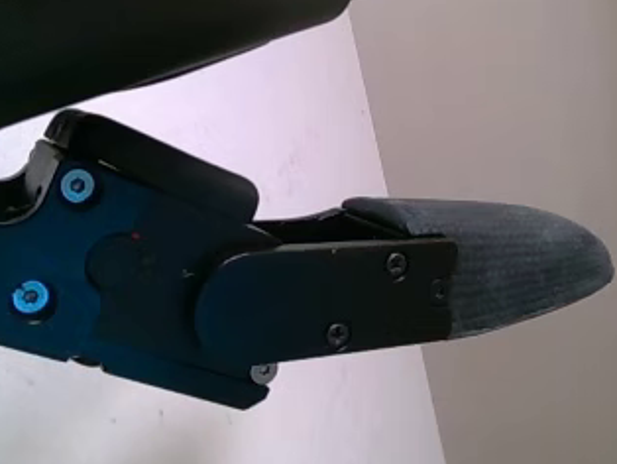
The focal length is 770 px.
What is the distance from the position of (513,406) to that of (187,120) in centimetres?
46.5

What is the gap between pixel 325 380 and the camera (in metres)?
0.50

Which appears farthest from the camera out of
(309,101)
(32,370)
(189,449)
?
(309,101)

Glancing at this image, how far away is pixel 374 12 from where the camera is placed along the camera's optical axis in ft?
1.95

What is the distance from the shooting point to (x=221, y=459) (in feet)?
1.20

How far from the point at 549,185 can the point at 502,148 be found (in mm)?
48

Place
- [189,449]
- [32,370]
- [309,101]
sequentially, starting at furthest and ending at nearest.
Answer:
1. [309,101]
2. [189,449]
3. [32,370]

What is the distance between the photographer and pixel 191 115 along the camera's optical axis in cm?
37.3

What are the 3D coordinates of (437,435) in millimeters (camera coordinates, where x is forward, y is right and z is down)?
(738, 120, 189)

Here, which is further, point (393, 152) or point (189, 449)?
point (393, 152)

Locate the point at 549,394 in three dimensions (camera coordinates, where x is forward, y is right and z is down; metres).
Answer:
(0.694, 0.212, 0.142)

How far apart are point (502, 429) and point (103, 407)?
0.51 metres

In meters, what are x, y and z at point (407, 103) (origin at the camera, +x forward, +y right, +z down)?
(0.617, 0.079, -0.104)

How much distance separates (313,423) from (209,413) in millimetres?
124

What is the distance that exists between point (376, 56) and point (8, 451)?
0.44m

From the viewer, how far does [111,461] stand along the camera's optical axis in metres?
0.29

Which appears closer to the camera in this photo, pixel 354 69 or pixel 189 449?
pixel 189 449

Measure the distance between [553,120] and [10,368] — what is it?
46.5cm

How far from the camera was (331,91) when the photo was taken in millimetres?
565

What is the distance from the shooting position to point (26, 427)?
25.3cm

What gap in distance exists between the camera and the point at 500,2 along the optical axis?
1.861 ft

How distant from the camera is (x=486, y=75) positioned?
0.59 m
